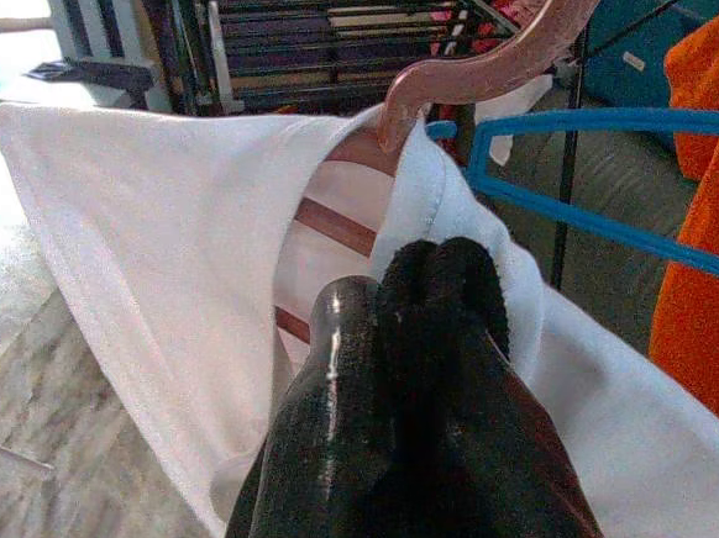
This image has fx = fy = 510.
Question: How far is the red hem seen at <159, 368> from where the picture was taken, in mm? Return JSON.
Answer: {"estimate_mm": null}

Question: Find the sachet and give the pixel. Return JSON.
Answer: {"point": null}

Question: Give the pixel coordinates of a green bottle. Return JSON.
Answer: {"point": null}

